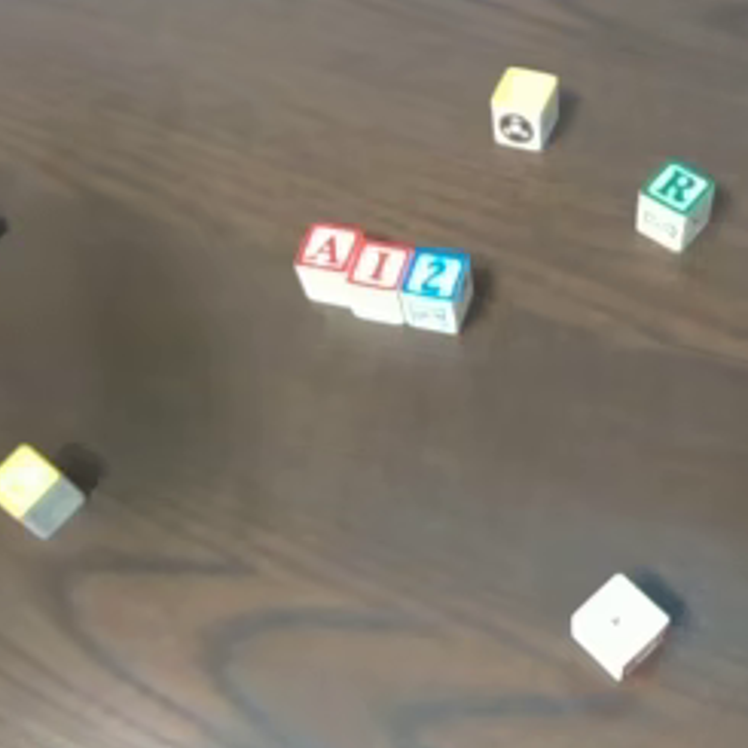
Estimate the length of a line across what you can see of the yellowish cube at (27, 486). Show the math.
Actual size ~ 4.0 cm
Edges: (4, 465), (65, 520)
Size in pixels = sqrt((65 - 4)**2 + (520 - 465)**2) = 82 px
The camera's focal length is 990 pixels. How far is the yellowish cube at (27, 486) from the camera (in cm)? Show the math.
Distance = focal length * actual size / size in pixels = 990 * 4.0 / 82 = 48.3 cm
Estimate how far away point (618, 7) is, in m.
0.615
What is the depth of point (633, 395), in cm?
50.2
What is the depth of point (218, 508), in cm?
50.3
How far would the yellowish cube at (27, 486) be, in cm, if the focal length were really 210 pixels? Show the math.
Distance = focal length * actual size / size in pixels = 210 * 4.0 / 82 = 10.2 cm
